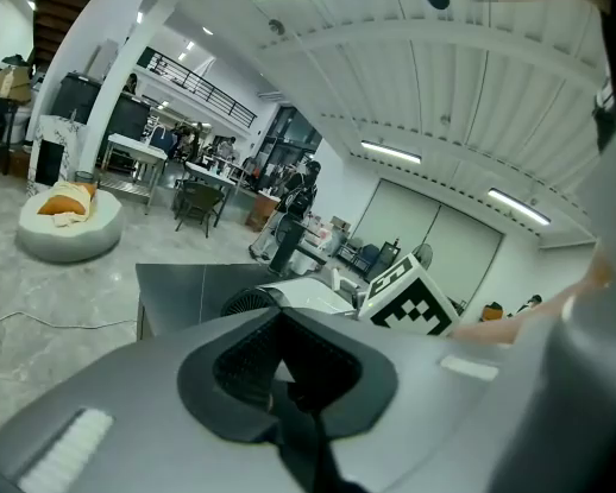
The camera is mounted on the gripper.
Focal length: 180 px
Guess how far the point at <126, 233> is from the lens.
[A] 1.23 meters
[B] 1.92 meters
Answer:
[A]
Compute the depth of the point at <369, 223> in camera coordinates.
[A] 20.15 meters
[B] 2.17 meters
[C] 4.56 meters
[D] 9.58 meters
Answer:
[C]
So which is further, the point at <352, 231> or the point at <138, 108>?
[A] the point at <138, 108>
[B] the point at <352, 231>
Answer:
[B]
Distance from the point at <138, 108> to the point at <352, 163>?
[A] 6.86 meters
[B] 4.76 meters
Answer:
[B]
